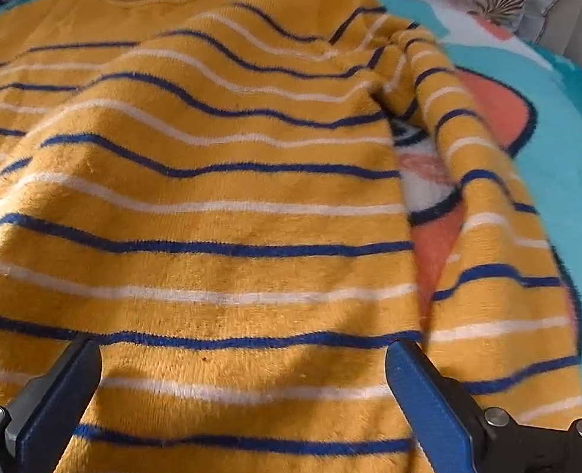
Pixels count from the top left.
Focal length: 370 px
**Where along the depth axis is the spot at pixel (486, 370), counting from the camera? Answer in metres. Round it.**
0.11 metres

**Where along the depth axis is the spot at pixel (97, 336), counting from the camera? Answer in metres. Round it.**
0.11 metres

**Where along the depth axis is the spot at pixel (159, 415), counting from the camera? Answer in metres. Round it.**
0.10 metres

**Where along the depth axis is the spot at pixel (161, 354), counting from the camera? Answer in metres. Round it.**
0.11 metres

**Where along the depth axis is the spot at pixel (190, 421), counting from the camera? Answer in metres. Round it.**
0.10 metres

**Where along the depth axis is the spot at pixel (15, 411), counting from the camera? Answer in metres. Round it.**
0.06 metres

